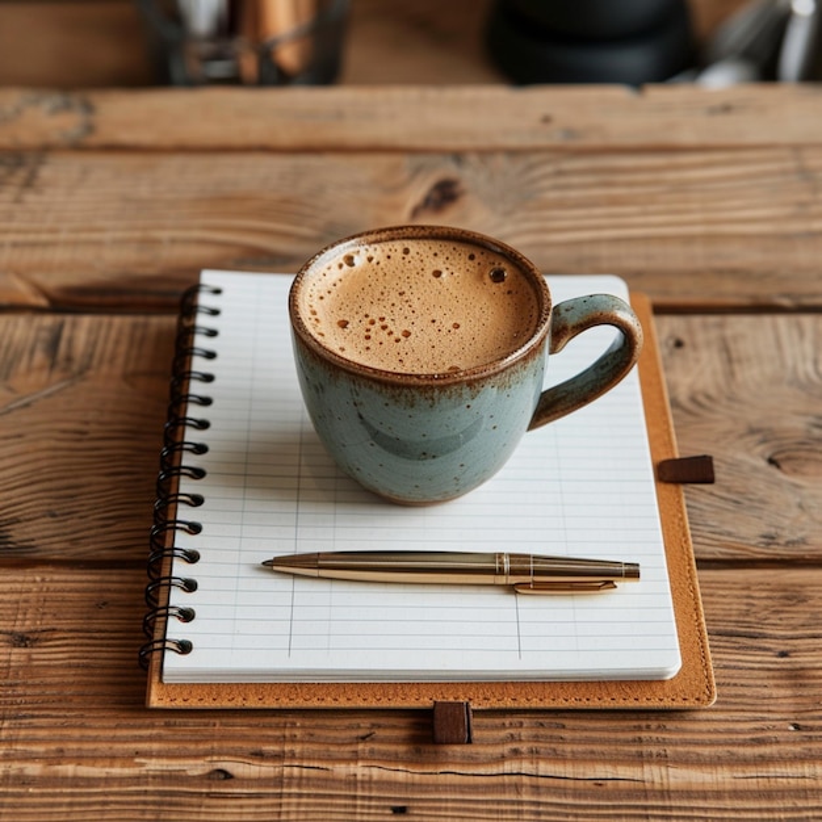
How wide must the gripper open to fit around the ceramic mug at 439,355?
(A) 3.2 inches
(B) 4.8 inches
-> (B) 4.8 inches
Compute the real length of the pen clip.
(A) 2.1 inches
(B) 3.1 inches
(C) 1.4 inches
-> (C) 1.4 inches
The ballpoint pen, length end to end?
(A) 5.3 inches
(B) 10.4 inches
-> (A) 5.3 inches
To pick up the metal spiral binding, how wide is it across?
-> 0.6 inches
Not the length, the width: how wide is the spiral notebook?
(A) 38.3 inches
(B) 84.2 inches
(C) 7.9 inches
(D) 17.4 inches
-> (C) 7.9 inches
